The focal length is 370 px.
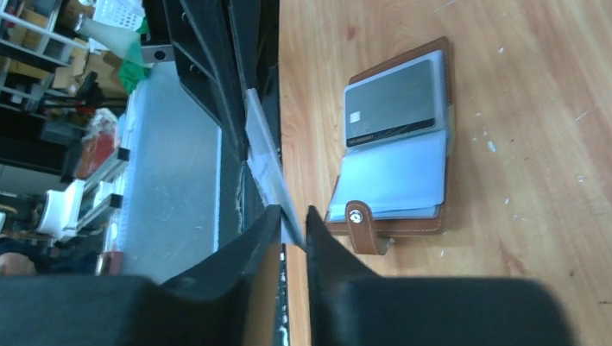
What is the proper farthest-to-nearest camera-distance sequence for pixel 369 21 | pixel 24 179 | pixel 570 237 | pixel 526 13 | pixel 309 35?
1. pixel 24 179
2. pixel 309 35
3. pixel 369 21
4. pixel 526 13
5. pixel 570 237

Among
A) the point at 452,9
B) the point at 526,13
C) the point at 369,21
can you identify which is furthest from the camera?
the point at 369,21

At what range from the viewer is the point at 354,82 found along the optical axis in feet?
1.155

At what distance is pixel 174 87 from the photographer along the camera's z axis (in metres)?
0.723

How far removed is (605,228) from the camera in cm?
19.3

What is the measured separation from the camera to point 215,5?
16.2cm

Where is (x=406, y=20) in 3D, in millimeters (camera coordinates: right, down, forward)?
(90, -137, 329)

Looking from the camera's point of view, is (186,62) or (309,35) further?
(309,35)

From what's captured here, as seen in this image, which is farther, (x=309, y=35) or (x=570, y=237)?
(x=309, y=35)

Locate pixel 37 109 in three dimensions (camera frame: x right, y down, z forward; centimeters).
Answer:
(-300.3, -71.6, 410.3)

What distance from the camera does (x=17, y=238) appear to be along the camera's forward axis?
0.952 metres

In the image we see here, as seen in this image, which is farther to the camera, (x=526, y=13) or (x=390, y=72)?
(x=390, y=72)

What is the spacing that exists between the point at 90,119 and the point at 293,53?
4330 millimetres

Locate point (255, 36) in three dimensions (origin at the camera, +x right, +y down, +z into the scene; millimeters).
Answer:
(-23, -62, 167)

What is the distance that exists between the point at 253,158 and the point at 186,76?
0.076 meters

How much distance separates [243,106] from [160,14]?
0.281ft

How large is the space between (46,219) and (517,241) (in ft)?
3.435

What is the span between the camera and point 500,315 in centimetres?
3.1

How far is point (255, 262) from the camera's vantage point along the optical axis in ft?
0.307

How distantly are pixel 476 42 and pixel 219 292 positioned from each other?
278 millimetres

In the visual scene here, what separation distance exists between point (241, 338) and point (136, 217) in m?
0.686

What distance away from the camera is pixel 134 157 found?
0.800 meters

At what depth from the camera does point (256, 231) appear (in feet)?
0.368
